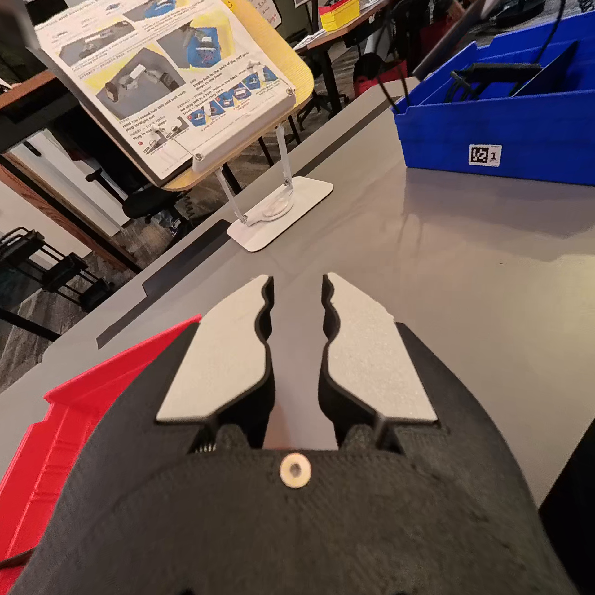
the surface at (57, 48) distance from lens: 40.9 centimetres.
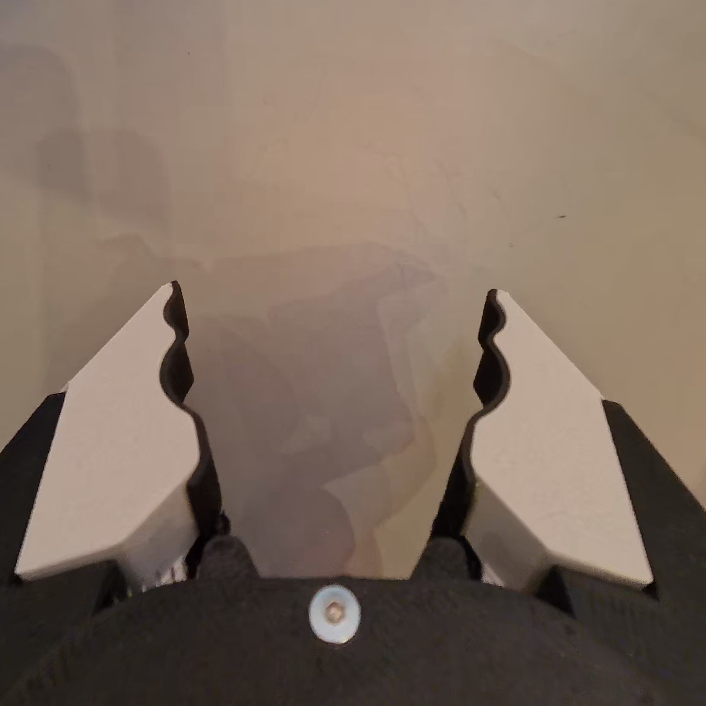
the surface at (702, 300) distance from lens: 17.7 centimetres.
